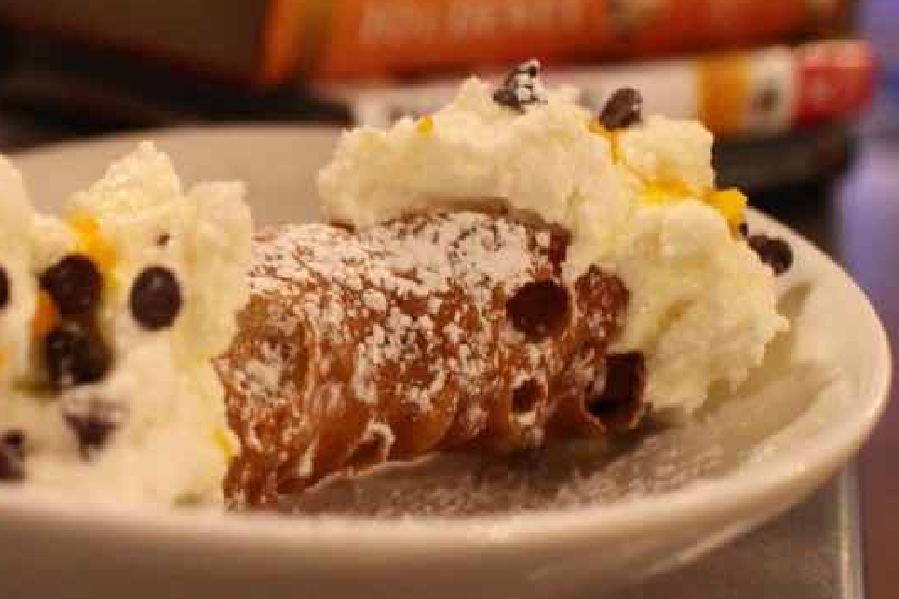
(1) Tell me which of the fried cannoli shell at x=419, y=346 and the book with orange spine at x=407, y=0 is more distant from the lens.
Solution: The book with orange spine, it's more distant.
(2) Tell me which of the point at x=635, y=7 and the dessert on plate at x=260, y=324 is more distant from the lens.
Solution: The point at x=635, y=7, it's more distant.
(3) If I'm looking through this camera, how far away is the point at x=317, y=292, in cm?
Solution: Roughly 35.3 cm.
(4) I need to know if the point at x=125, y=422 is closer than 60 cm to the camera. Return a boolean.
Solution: True
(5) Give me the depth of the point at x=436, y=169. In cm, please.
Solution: I'd say 37.4 cm.
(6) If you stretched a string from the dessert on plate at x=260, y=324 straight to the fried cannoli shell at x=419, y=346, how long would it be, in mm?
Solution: roughly 27 mm
